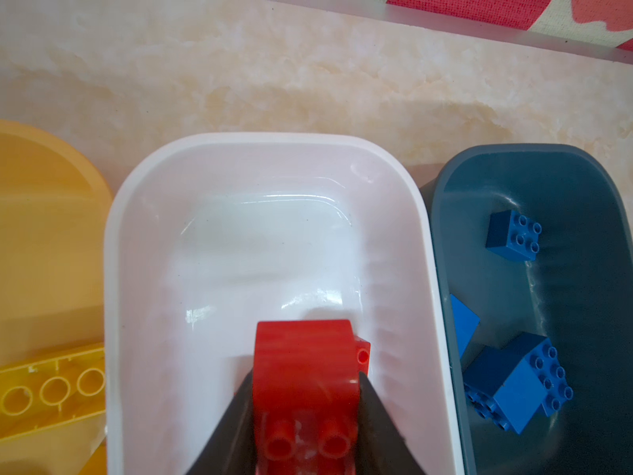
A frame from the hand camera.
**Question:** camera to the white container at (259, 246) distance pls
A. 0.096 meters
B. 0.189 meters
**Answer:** B

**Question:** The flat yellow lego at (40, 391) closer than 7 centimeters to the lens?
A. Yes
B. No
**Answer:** B

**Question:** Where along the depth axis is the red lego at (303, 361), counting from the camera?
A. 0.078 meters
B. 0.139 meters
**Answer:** A

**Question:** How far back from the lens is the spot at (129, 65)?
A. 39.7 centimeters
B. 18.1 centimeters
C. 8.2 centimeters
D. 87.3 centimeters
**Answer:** B

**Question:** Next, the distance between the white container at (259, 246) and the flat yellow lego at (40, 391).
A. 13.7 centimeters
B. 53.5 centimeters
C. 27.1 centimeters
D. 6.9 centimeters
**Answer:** A

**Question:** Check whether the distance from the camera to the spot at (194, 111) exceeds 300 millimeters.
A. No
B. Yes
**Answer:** A

